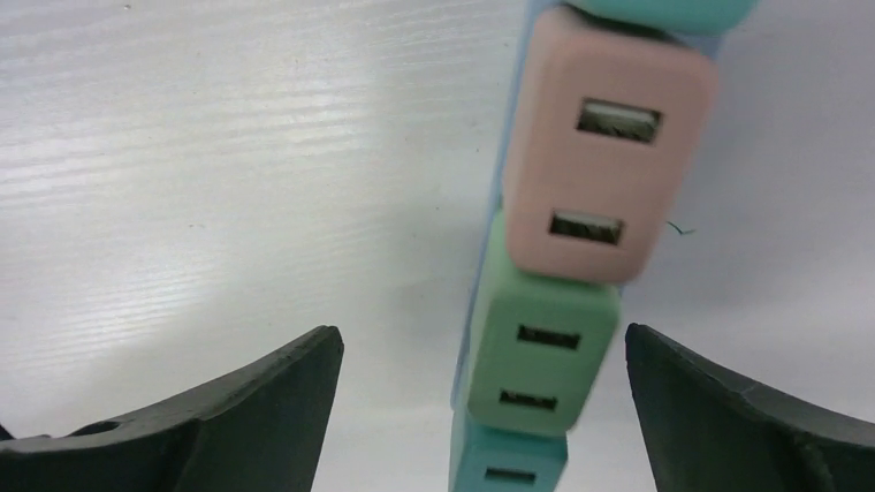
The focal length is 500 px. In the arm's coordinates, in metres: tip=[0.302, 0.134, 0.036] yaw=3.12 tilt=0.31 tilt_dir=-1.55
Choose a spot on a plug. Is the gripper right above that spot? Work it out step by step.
Plug: at (618, 85)
Where the gripper would land: (480, 334)
Offset right in the image ≈ 0.021 m
Offset up in the image ≈ 0.080 m
Image right, in the arm's axes = (cos(yaw), sin(yaw)) = (cos(3.12), sin(3.12)) = (-1.000, 0.022)
Image up, in the arm's axes = (-sin(yaw), cos(yaw)) = (-0.022, -1.000)
Move = offset right × image right + offset up × image up = 0.021 × (-1.000, 0.022) + 0.080 × (-0.022, -1.000) = (-0.023, -0.080) m
Goal = tip + move = (0.302, 0.134) + (-0.023, -0.080) = (0.279, 0.054) m
Distance to move = √((-0.023)² + (-0.080)²) = 0.083 m
Lined up (within 0.02 m)? 0.083 ≥ 0.02, so no
